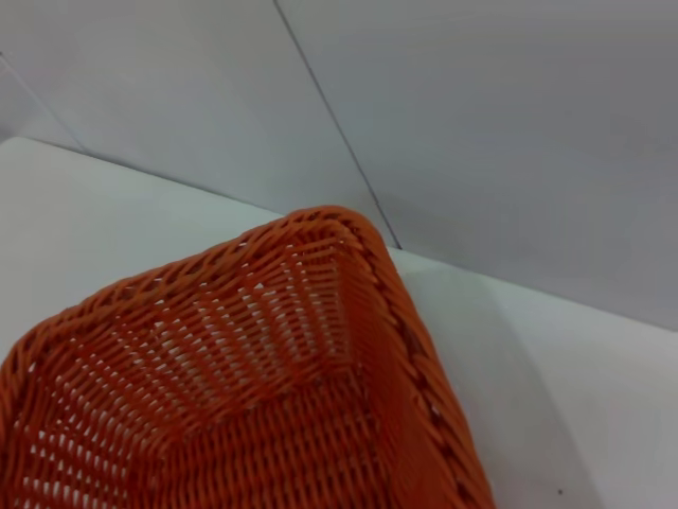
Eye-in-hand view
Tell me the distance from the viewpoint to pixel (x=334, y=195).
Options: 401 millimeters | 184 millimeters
401 millimeters
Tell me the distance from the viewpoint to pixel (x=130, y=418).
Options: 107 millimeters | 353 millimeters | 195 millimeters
353 millimeters
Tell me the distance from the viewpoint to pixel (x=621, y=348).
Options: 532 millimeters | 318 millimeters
318 millimeters
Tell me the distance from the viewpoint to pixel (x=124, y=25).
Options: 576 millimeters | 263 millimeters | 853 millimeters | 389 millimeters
389 millimeters
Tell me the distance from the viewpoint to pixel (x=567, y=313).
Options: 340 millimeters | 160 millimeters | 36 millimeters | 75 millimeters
340 millimeters
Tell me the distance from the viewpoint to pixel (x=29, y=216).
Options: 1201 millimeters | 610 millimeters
610 millimeters
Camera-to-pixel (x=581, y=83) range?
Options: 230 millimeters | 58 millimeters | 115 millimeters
230 millimeters
